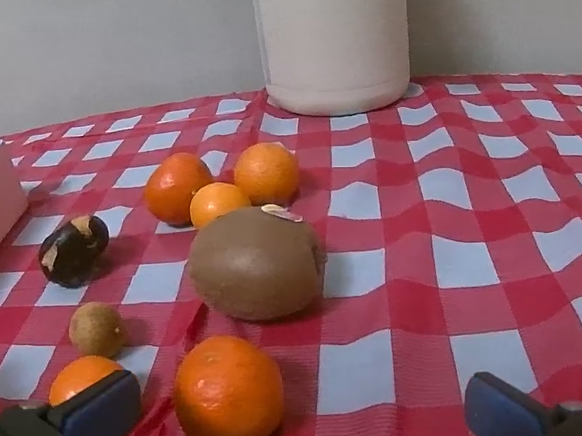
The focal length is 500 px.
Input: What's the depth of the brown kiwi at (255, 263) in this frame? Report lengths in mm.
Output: 200 millimeters.
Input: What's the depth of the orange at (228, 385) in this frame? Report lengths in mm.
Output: 154 millimeters.
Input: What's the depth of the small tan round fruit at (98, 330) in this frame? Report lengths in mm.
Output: 196 millimeters.
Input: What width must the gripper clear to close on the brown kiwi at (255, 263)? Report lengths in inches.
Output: 2.3 inches.
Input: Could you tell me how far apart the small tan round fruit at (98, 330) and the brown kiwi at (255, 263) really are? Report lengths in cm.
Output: 7.2 centimeters.
